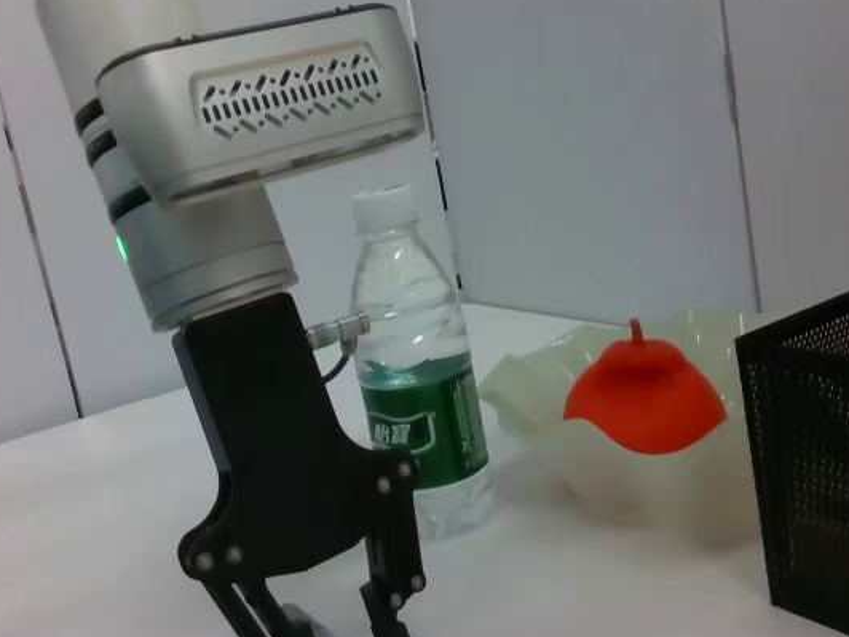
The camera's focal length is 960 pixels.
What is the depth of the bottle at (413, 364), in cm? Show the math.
True size ≈ 17.8 cm
Opposite edges: (382, 188), (444, 535)
Apparent size = sqrt((444 - 382)^2 + (535 - 188)^2) = 352 px
Distance from the camera = focal length * true size / apparent size = 960 * 17.8 / 352 = 48.5 cm
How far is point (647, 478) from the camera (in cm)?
43.5
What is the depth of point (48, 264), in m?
0.865
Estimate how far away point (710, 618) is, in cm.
38.0
